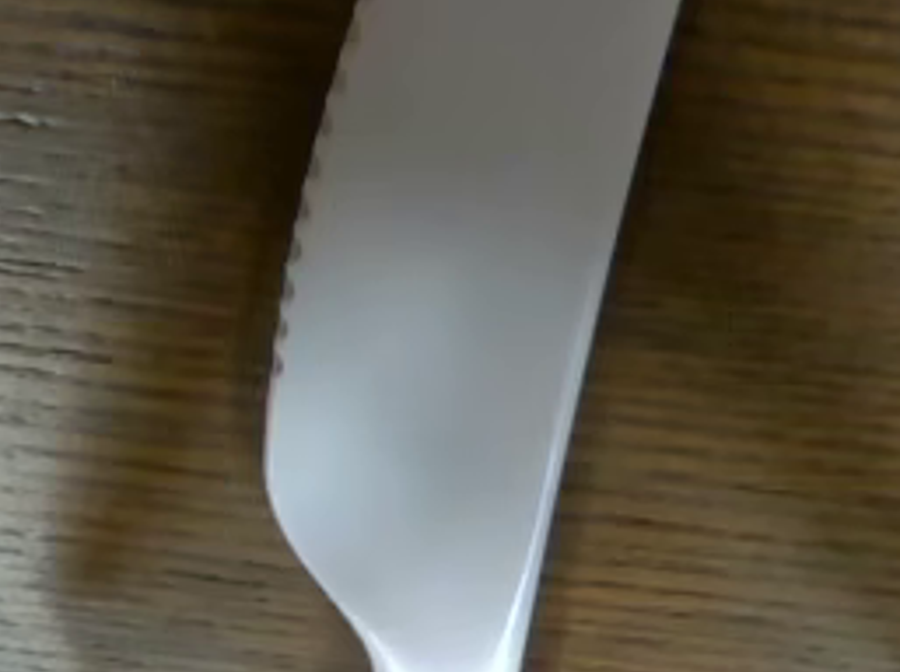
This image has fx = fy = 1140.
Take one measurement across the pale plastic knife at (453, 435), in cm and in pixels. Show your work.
Real size ≈ 2.2 cm
Endpoints: (269, 398), (561, 457)
Apparent size = √((561 − 269)² + (457 − 398)²) = 298 px
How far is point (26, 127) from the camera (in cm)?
7.7
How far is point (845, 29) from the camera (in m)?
0.071
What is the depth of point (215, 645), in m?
0.102
